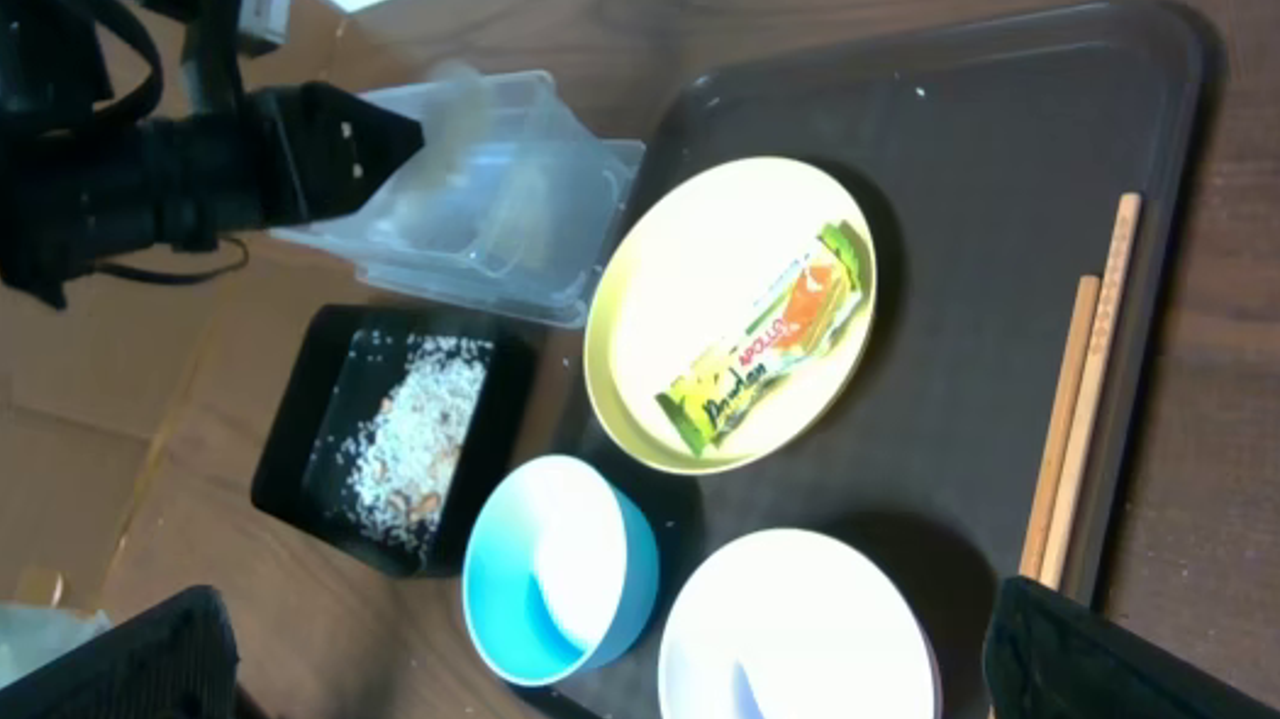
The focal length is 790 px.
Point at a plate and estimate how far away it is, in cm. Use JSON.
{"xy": [725, 232], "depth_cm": 46.6}
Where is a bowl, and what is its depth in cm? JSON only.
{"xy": [561, 571], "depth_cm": 46.2}
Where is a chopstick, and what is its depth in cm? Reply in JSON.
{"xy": [1093, 327], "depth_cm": 31.9}
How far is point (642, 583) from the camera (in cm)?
40.3
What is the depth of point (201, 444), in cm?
86.6
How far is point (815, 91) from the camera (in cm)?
46.0
